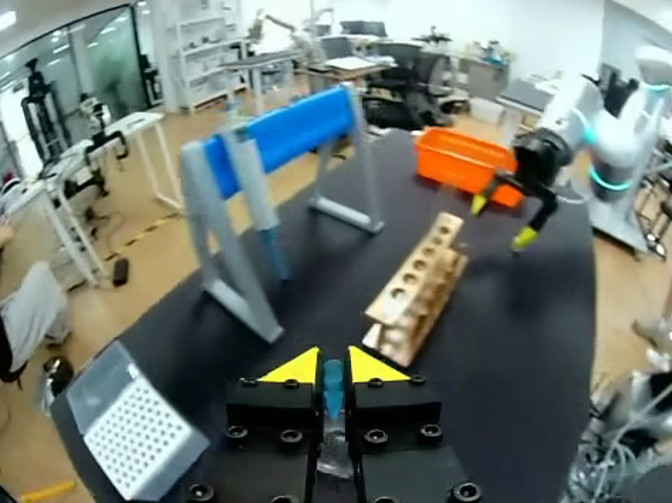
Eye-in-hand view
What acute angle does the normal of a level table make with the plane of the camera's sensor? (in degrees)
About 45°
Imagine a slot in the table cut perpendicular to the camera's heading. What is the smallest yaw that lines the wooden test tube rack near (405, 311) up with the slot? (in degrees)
About 53°
